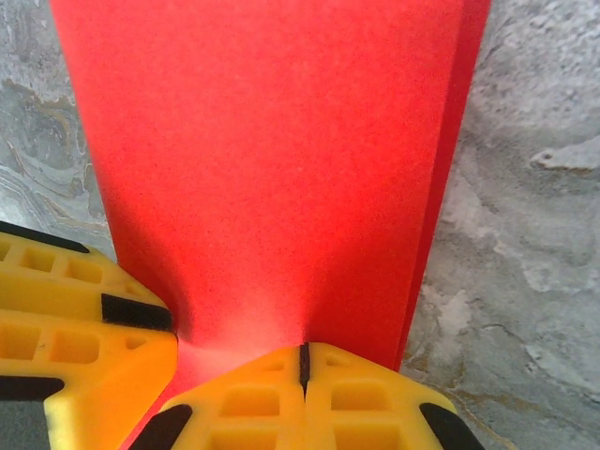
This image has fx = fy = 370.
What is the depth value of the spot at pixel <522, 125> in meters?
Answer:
Around 0.061 m.
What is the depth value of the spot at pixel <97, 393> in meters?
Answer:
Around 0.080 m.
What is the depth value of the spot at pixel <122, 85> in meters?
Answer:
Around 0.097 m.
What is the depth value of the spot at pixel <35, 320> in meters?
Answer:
Around 0.087 m.
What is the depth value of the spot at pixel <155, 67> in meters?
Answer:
Around 0.090 m.
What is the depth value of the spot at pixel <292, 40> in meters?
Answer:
Around 0.073 m.
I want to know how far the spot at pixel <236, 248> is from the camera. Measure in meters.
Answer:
Around 0.094 m.
